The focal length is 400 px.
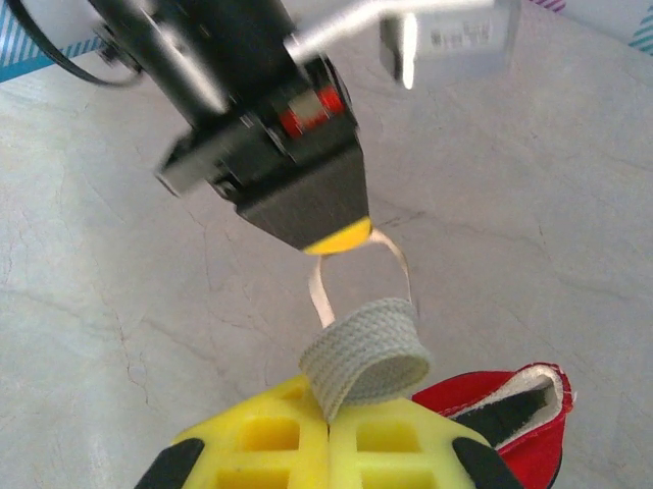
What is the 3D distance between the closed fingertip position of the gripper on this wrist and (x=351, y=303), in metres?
0.18

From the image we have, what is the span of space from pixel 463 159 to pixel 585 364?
0.601 ft

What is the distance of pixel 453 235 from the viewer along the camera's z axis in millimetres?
300

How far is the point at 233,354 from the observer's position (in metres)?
0.26

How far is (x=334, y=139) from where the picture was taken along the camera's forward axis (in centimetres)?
13.2

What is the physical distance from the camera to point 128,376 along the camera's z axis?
0.26 m

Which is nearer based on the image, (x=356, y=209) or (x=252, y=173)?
(x=252, y=173)

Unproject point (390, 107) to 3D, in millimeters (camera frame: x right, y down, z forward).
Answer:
(67, -136, 393)

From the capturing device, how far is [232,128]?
0.405 ft

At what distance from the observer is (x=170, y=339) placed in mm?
272

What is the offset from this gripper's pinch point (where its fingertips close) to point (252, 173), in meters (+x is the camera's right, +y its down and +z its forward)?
(-0.025, -0.059, 0.041)

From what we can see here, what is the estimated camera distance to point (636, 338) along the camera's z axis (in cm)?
24.4

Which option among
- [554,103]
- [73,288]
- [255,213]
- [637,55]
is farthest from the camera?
[637,55]

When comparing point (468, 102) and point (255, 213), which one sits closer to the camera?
point (255, 213)

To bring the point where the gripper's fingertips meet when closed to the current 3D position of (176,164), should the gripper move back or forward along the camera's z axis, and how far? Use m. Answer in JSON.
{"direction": "forward", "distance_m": 0.035}

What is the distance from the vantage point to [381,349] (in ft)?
0.22

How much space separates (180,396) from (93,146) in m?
0.29

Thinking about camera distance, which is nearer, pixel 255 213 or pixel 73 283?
pixel 255 213

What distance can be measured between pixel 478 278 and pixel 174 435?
0.22 metres

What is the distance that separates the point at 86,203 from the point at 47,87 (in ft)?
0.74

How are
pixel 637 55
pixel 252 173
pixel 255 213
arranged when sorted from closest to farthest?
pixel 252 173, pixel 255 213, pixel 637 55

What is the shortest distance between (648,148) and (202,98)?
370mm

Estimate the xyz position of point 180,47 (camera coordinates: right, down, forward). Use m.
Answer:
(-0.045, -0.063, 0.126)

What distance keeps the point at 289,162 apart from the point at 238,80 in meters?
0.03

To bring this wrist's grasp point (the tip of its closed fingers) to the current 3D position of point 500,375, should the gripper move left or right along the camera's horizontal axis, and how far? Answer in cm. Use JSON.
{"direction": "right", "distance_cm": 8.2}

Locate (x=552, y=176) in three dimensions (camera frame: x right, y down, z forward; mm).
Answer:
(188, -56, 323)

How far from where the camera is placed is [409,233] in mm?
304
